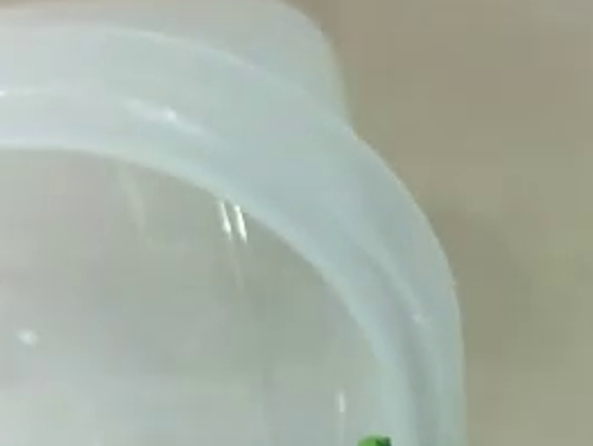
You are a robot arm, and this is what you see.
### depth of the surface at (546, 232)
Give it in metres. Answer in a sentence.
The image puts the surface at (546, 232) at a depth of 0.235 m.

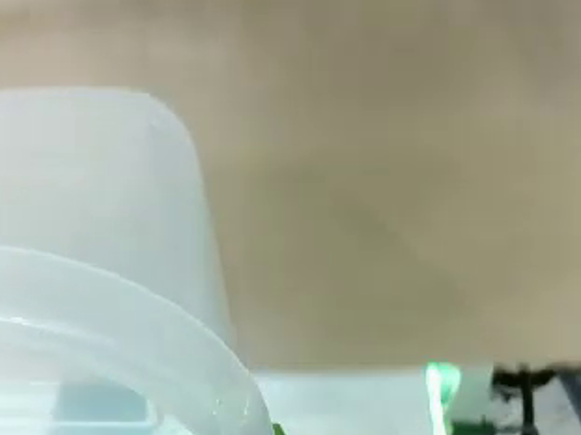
### depth of the surface at (299, 135)
Give it in metres. Answer in a sentence.
The image puts the surface at (299, 135) at a depth of 0.214 m.

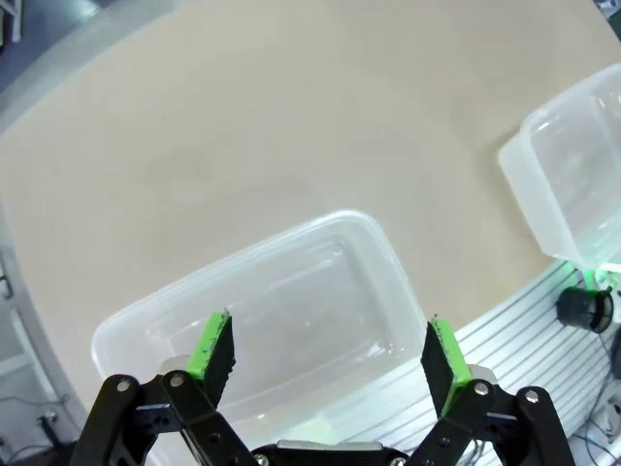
### depth of the surface at (184, 188)
Give it in metres. Answer in a sentence.
The image puts the surface at (184, 188) at a depth of 0.422 m.

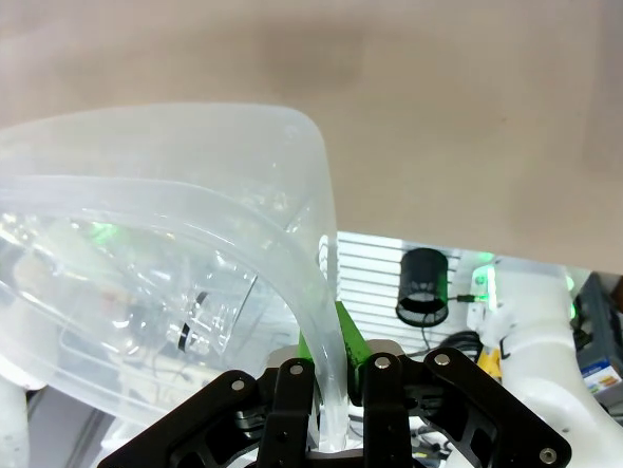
### depth of the surface at (402, 206)
Give it in metres. Answer in a sentence.
The image puts the surface at (402, 206) at a depth of 0.379 m.

